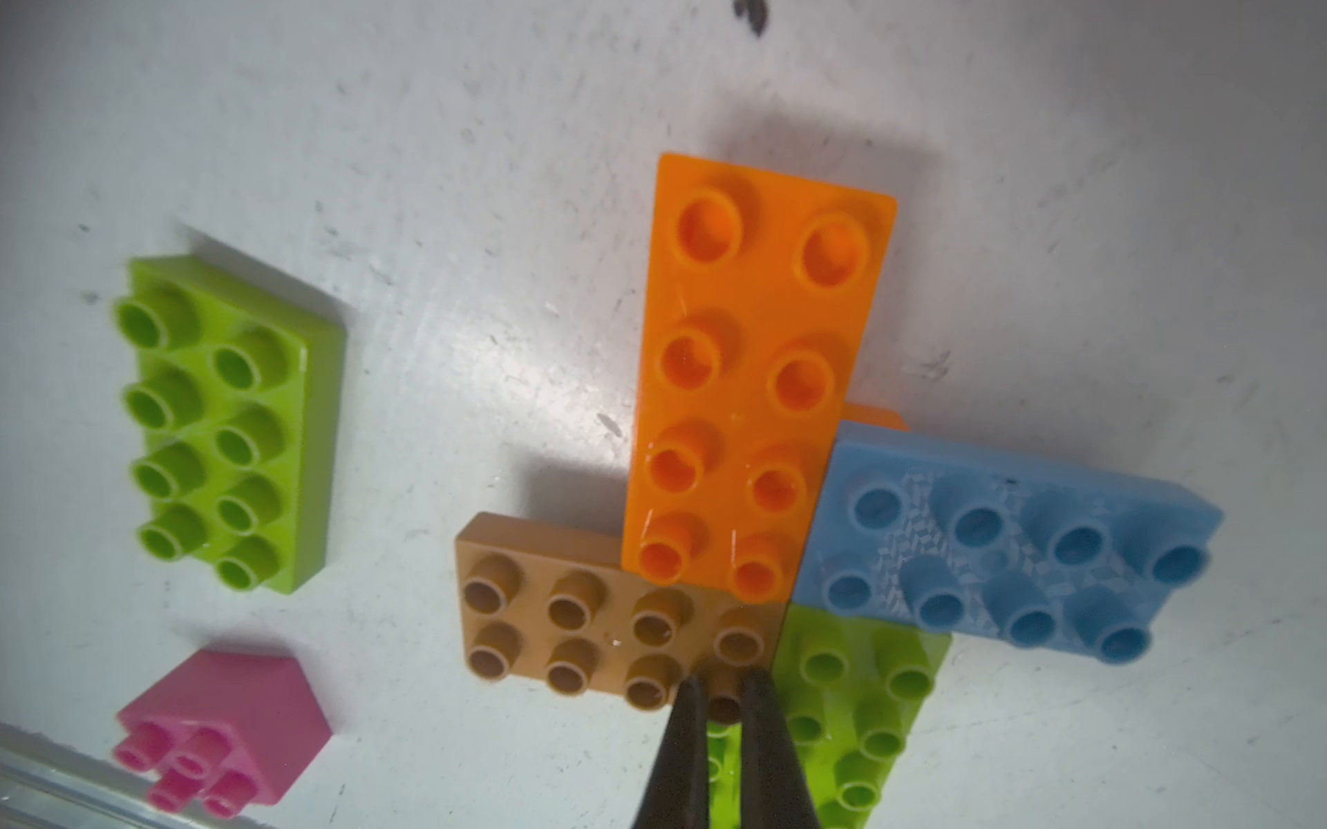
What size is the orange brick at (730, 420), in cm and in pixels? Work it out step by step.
Physical size: about 6.3 cm
Endpoints: (698, 584), (780, 175)
Size in the image = sqrt((780 - 698)^2 + (584 - 175)^2) = 417 px
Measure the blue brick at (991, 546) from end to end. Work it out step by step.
Physical size: about 5.9 cm
Endpoints: (816, 512), (1187, 584)
Size in the image = sqrt((1187 - 816)^2 + (584 - 512)^2) = 378 px
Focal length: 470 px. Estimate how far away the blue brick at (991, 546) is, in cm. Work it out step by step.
Depth = focal length * physical size / size in the image = 470 * 5.9 / 378 = 7.3 cm
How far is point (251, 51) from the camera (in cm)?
7.3
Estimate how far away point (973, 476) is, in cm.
7.2
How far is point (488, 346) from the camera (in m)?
0.088
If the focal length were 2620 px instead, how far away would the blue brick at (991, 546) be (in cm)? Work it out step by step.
Depth = focal length * physical size / size in the image = 2620 * 5.9 / 378 = 40.9 cm
